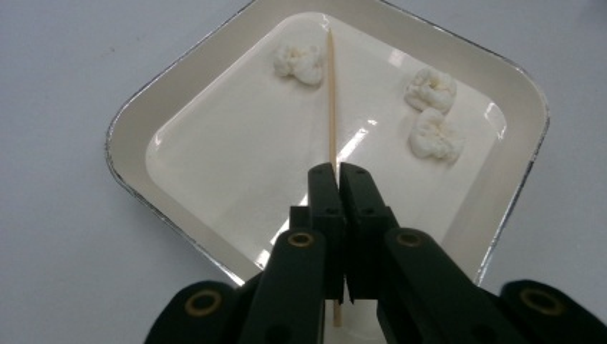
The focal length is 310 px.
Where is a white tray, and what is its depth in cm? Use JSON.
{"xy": [218, 134], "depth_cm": 14.5}
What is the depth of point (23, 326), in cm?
11.1
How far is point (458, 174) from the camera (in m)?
0.139
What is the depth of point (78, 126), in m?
0.147
